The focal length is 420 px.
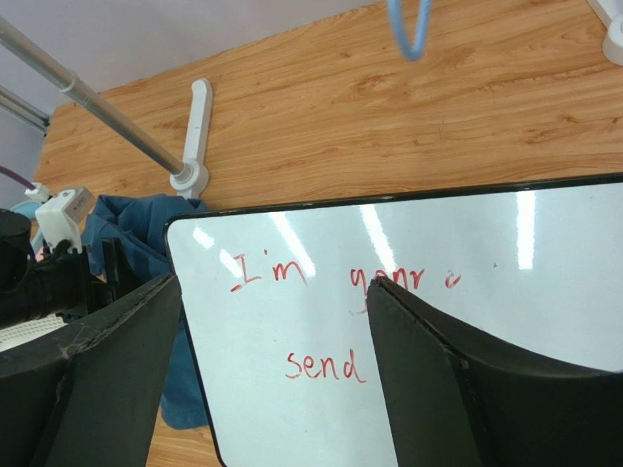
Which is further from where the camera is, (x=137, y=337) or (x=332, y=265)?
(x=332, y=265)

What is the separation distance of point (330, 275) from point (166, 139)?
0.514 m

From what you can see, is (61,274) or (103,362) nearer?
(103,362)

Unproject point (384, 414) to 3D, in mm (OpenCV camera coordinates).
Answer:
(61, 154, 362)

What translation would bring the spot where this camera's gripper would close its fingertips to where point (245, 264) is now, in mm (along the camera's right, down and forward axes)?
(-44, 11, 219)

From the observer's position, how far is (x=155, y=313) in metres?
0.117

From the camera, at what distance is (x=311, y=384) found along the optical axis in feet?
1.247

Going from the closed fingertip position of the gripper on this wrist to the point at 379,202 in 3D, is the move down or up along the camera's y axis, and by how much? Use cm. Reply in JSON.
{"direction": "up", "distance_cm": 4.0}

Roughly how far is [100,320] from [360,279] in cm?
25.6

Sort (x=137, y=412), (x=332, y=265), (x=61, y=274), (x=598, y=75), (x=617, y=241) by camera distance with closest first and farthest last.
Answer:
(x=137, y=412)
(x=617, y=241)
(x=332, y=265)
(x=61, y=274)
(x=598, y=75)

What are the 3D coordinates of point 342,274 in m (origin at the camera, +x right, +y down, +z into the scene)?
(0.024, 0.033, 0.338)

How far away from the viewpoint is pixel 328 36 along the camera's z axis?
2.167ft

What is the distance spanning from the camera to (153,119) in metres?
0.762

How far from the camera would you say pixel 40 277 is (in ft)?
1.297

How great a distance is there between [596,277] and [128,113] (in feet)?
2.613

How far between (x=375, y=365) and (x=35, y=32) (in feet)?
2.669

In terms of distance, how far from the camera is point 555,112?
0.489 m

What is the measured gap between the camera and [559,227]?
0.276 metres

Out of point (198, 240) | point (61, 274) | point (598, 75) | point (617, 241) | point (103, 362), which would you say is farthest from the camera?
point (598, 75)

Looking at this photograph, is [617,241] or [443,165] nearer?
[617,241]

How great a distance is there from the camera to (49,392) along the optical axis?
0.062m

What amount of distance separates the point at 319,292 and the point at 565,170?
308 millimetres

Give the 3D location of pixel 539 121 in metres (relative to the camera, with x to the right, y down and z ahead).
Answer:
(0.255, -0.126, 0.493)

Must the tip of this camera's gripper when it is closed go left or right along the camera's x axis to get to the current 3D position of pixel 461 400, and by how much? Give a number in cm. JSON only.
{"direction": "right", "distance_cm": 4.1}

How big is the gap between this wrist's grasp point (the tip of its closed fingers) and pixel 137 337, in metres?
0.057

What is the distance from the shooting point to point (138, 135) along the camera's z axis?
533mm

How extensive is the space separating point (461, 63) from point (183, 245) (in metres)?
0.424
